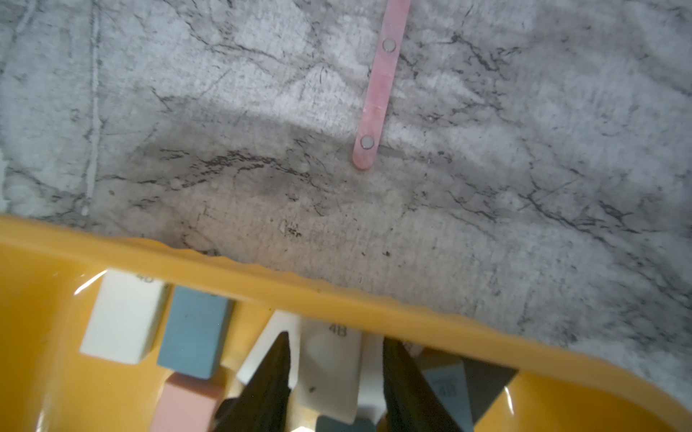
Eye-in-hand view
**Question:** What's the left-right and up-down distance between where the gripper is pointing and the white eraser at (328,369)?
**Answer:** 0.2 inches to the left, then 0.2 inches down

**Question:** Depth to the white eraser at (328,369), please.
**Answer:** around 3.7 inches

